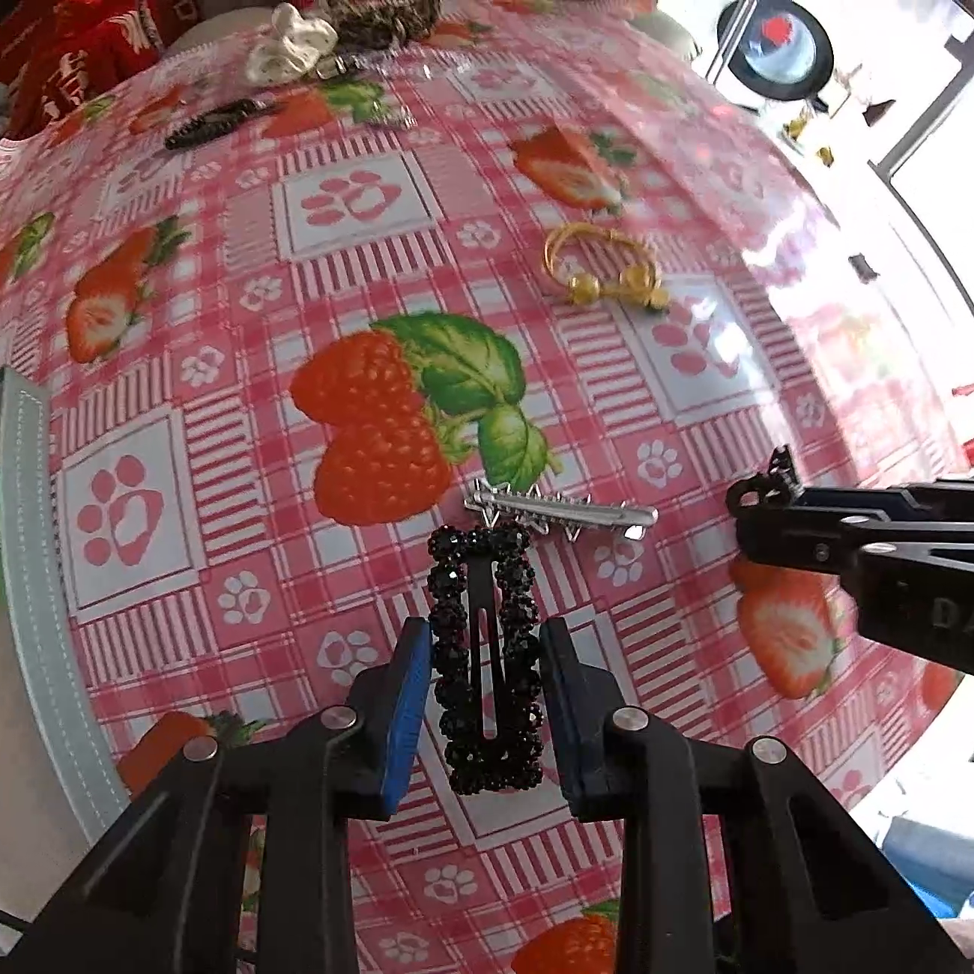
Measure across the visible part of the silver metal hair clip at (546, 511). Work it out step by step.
Real span ~ 6.5 cm
Edges: (465, 497), (646, 530)
Span in pixels = sqrt((646 - 465)**2 + (530 - 497)**2) = 184 px
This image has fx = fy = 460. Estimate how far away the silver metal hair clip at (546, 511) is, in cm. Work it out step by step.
Depth = focal length * real span / span in pixels = 460 * 6.5 / 184 = 16.2 cm
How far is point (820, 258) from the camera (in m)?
0.215
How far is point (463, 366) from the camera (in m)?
0.165
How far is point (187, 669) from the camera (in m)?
0.132
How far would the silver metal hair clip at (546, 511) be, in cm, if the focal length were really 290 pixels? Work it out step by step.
Depth = focal length * real span / span in pixels = 290 * 6.5 / 184 = 10.2 cm
